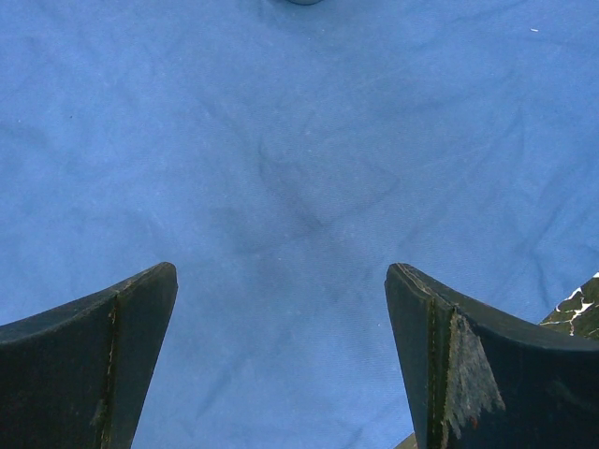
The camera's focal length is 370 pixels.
(1) the depth at point (162, 429)?
[A] 26 centimeters
[B] 13 centimeters
[C] 3 centimeters
[D] 6 centimeters
Solution: A
(2) depth from camera for point (18, 224)
[A] 57 centimeters
[B] 25 centimeters
[C] 86 centimeters
[D] 38 centimeters
Solution: B
(3) I want to know how far point (162, 429) is from point (389, 75).
[A] 30 centimeters
[B] 53 centimeters
Solution: A
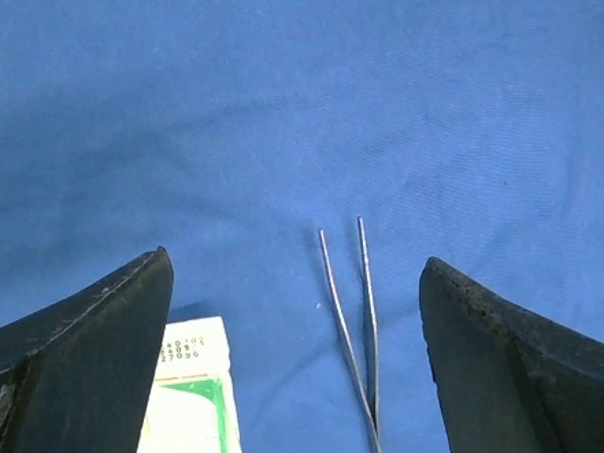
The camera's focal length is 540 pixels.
(4) the depth at point (588, 247)?
[A] 30 centimeters
[B] 6 centimeters
[C] 14 centimeters
Solution: A
(5) depth from camera for point (601, 212)
[A] 13 centimeters
[B] 20 centimeters
[C] 30 centimeters
Solution: C
(6) I want to know how far point (397, 349) is from point (319, 427).
[A] 1 centimeter
[B] 3 centimeters
[C] 6 centimeters
Solution: C
